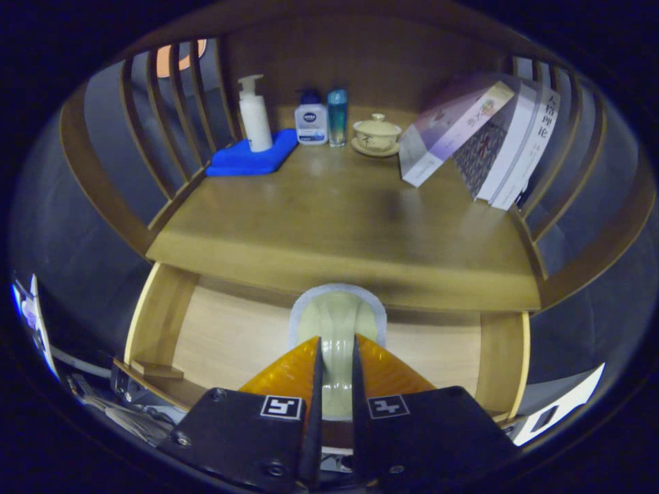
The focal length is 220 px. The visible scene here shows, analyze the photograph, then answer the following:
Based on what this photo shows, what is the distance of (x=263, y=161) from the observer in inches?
12.80

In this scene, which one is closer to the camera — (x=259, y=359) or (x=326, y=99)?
(x=259, y=359)

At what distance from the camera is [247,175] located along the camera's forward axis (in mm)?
339

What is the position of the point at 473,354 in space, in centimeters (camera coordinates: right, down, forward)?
(20.5, 17.8, 22.9)

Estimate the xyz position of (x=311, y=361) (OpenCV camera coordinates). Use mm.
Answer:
(-10, 69, 102)

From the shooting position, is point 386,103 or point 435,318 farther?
point 386,103

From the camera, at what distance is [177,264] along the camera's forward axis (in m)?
0.231

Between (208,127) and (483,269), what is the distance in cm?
50.1

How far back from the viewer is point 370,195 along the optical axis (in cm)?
28.8

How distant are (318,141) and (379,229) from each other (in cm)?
26.2

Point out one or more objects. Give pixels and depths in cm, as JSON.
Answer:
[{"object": "drawer", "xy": [224, 336], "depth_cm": 26.9}]

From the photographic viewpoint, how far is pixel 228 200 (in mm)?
301

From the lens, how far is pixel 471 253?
0.219 m

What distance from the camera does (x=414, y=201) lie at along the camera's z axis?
0.278 meters

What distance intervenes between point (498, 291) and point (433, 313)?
11.2 centimetres

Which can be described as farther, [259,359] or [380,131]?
[380,131]

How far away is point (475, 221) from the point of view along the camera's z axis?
250 mm

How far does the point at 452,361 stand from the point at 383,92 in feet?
1.655
